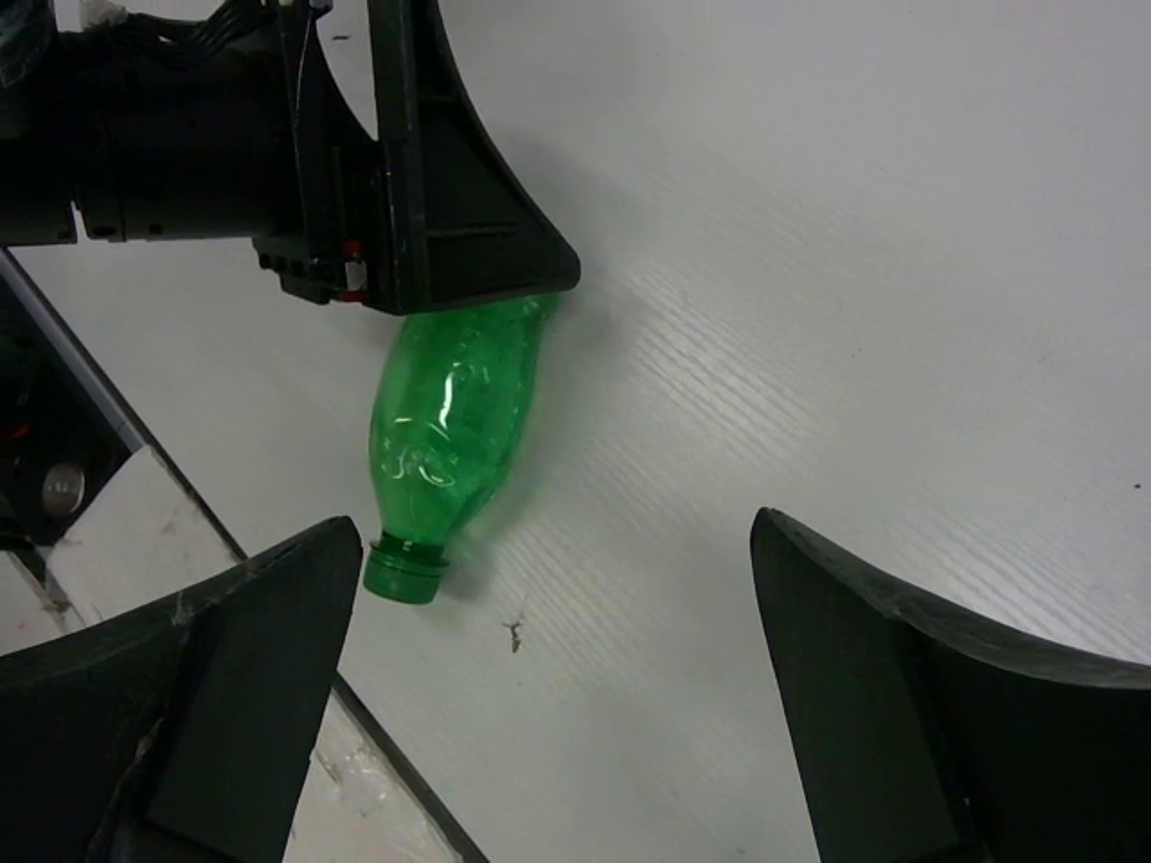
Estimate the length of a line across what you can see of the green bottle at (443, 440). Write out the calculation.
Real span ≈ 5.8 cm
Edge pixels: (373, 422), (513, 458)
Apparent span = √((513 - 373)² + (458 - 422)²) = 145 px
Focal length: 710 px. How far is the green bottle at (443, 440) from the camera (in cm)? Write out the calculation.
Distance = focal length · real span / apparent span = 710 · 5.8 / 145 = 28.4 cm
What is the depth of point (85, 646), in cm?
8.1
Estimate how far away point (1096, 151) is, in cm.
25.9
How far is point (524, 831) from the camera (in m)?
0.279
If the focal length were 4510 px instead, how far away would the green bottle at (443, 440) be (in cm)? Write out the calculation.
Distance = focal length · real span / apparent span = 4510 · 5.8 / 145 = 180.4 cm
